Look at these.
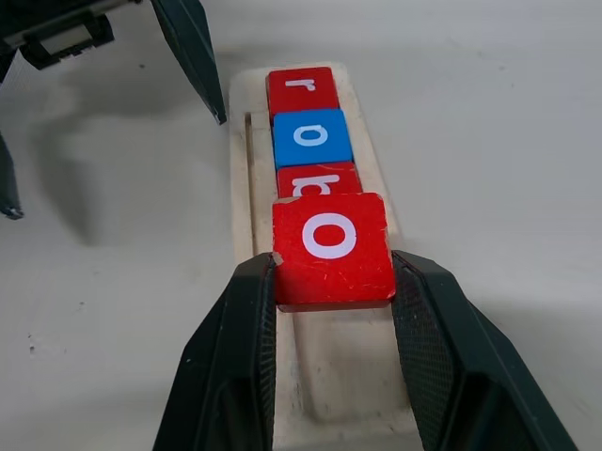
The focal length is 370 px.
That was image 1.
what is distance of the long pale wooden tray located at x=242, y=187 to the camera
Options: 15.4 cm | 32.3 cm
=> 15.4 cm
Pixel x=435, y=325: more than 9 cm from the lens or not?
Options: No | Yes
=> No
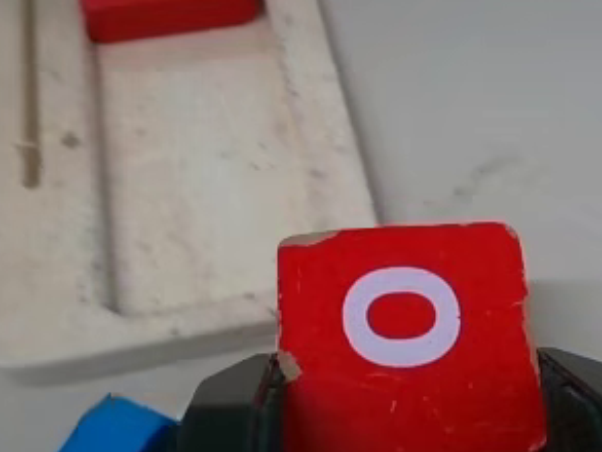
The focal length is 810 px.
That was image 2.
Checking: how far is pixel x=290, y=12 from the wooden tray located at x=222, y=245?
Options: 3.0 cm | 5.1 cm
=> 5.1 cm
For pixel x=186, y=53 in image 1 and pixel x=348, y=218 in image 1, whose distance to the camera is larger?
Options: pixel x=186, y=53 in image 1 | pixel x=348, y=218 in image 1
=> pixel x=186, y=53 in image 1
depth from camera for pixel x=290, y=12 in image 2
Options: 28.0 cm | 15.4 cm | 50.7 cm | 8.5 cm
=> 15.4 cm
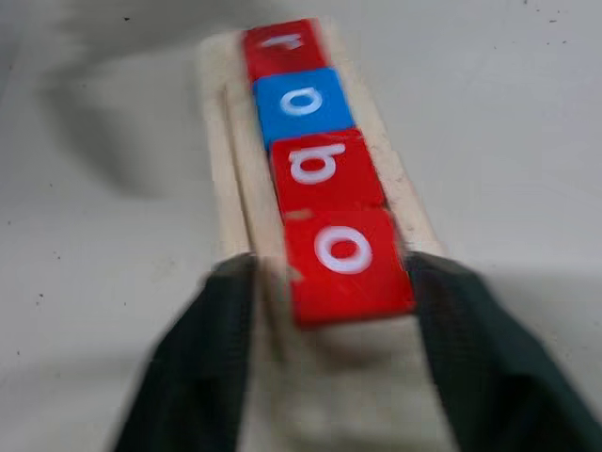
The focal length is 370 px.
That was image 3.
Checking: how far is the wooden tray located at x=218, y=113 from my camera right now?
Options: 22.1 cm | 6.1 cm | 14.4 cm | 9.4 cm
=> 14.4 cm
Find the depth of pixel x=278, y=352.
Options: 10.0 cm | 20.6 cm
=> 10.0 cm
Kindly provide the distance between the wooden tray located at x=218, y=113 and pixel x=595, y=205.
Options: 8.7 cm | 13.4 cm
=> 13.4 cm
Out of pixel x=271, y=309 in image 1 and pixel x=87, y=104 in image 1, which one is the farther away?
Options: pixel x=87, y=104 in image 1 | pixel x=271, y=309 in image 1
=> pixel x=87, y=104 in image 1
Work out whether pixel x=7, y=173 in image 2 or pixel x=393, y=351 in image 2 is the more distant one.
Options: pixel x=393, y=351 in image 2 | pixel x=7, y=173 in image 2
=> pixel x=7, y=173 in image 2
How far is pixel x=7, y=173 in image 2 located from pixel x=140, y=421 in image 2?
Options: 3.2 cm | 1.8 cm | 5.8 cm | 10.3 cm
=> 5.8 cm
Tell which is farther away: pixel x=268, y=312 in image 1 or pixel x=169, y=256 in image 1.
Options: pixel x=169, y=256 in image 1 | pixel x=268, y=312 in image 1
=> pixel x=169, y=256 in image 1
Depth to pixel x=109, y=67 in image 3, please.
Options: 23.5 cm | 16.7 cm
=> 16.7 cm
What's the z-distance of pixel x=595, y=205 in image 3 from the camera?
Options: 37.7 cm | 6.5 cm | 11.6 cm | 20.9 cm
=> 11.6 cm
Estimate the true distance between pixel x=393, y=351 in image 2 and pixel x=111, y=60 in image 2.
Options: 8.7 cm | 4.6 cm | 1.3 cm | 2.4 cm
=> 8.7 cm
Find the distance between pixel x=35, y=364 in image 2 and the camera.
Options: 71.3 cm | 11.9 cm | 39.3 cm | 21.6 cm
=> 11.9 cm
